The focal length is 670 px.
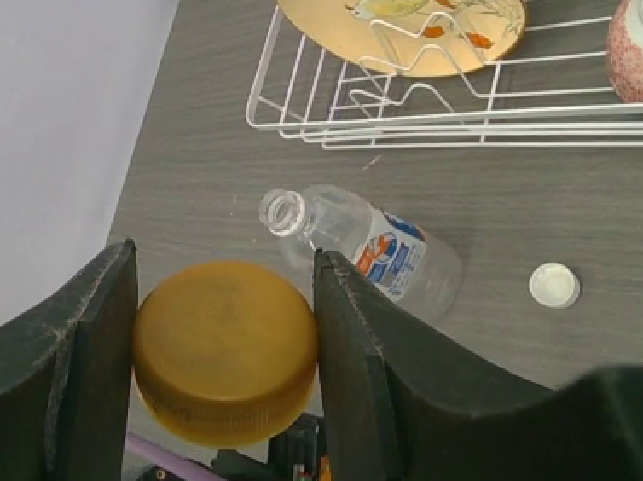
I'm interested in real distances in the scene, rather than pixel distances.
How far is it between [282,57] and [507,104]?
0.31 m

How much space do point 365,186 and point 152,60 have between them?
0.51m

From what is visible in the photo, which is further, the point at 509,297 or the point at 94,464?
the point at 509,297

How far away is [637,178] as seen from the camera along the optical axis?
494mm

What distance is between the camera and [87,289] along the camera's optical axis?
110 mm

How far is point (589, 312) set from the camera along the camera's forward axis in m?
0.49

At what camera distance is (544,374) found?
1.633 ft

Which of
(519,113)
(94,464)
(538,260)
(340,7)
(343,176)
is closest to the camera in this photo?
(94,464)

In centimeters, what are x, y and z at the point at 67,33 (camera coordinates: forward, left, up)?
(90.5, 36.5, 29.8)

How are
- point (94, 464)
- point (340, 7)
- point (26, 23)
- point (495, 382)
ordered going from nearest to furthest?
point (495, 382) < point (94, 464) < point (340, 7) < point (26, 23)

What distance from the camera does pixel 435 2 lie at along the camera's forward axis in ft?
1.76

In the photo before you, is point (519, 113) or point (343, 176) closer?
point (519, 113)

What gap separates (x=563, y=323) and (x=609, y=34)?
203mm

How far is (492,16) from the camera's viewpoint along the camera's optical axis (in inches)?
20.78

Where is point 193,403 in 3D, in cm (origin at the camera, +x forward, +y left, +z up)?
(12.4, 2.4, -3.0)

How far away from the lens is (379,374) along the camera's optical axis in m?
0.09

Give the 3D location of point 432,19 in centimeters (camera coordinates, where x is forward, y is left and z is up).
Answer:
(55.5, -9.2, 18.4)

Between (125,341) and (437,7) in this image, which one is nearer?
(125,341)

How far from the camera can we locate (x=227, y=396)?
0.405 ft

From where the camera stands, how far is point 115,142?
0.98 metres

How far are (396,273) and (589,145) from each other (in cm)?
17.2

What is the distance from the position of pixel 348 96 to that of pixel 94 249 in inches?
19.41

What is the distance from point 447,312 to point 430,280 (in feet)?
0.15
